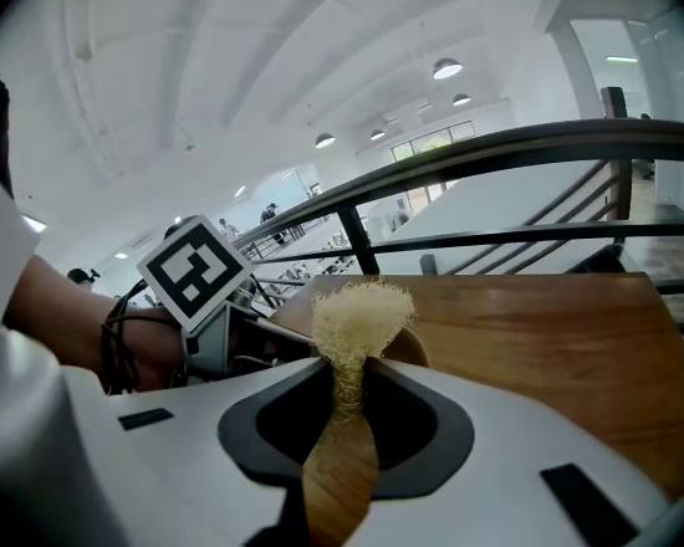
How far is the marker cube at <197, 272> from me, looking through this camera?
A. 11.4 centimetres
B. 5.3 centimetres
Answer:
A.
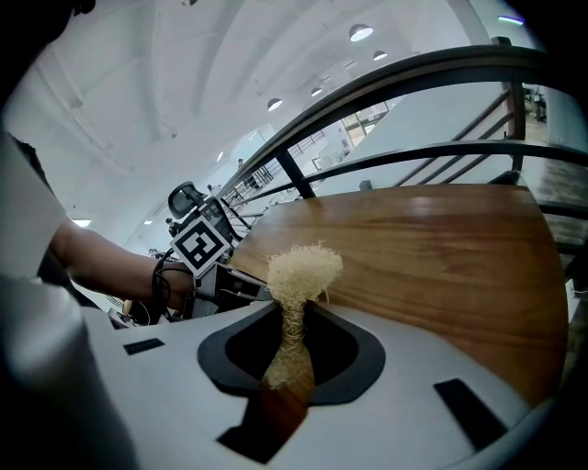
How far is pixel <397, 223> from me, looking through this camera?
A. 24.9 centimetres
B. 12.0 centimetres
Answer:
A.
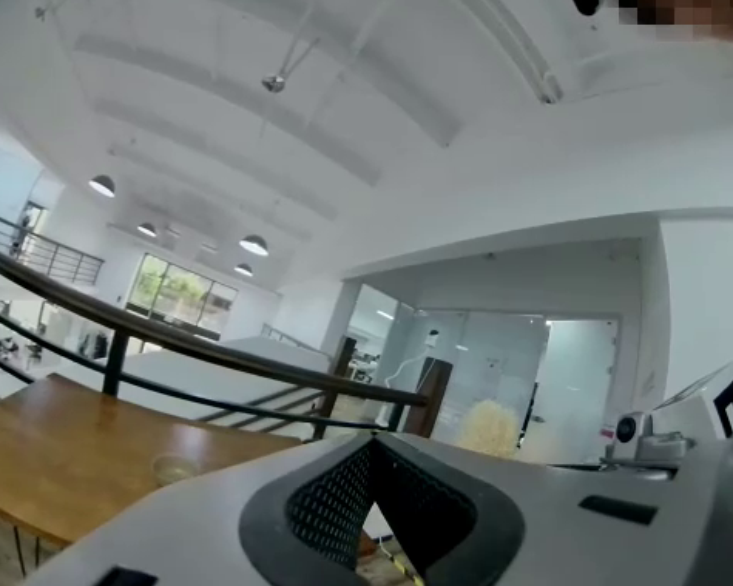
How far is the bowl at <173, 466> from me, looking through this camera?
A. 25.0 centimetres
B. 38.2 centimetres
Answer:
B.
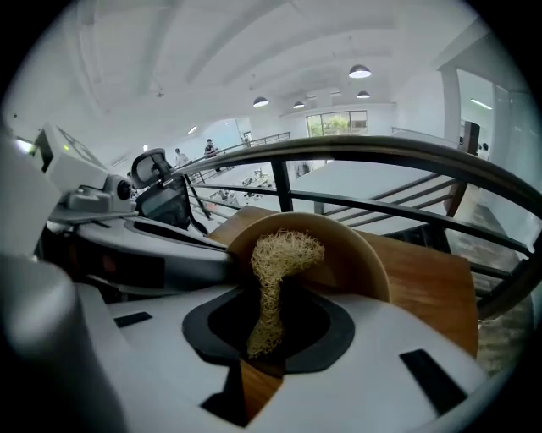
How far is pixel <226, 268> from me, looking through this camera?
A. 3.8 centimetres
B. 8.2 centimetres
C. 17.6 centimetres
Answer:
B.
